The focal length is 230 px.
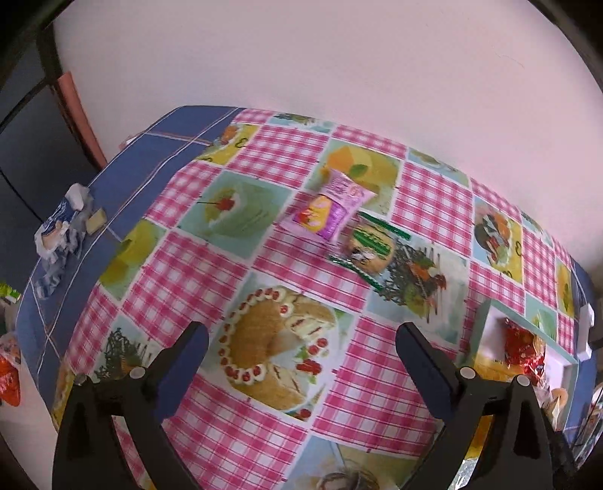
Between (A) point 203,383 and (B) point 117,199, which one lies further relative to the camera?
(B) point 117,199

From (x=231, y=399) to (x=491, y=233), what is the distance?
15.12 inches

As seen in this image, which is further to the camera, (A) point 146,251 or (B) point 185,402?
(A) point 146,251

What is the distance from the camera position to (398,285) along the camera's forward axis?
0.226 m

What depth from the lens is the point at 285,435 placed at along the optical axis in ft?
0.521

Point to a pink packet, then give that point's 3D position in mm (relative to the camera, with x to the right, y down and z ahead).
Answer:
[331,211], at (31, -47, 225)

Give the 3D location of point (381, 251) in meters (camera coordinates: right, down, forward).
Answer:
(0.079, -0.007, 0.220)

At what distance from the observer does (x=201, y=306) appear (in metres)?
0.214

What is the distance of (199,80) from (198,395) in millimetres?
582

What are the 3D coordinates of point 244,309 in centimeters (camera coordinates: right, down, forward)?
(-5.4, 4.9, 21.4)

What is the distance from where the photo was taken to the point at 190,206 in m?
0.274

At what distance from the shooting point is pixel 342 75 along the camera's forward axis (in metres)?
0.276

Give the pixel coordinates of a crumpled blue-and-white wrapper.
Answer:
[60, 234]

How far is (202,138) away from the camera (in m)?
0.355

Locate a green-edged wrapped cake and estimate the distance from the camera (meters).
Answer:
(371, 245), 0.223 meters

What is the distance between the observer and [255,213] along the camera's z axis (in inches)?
10.52

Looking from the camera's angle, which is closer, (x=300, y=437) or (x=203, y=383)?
(x=300, y=437)

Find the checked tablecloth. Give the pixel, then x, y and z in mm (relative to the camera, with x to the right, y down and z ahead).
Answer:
[286, 151], at (-22, -161, 320)

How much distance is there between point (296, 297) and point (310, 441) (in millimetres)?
139

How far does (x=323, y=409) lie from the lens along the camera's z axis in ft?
0.561

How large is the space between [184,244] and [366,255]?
0.202m
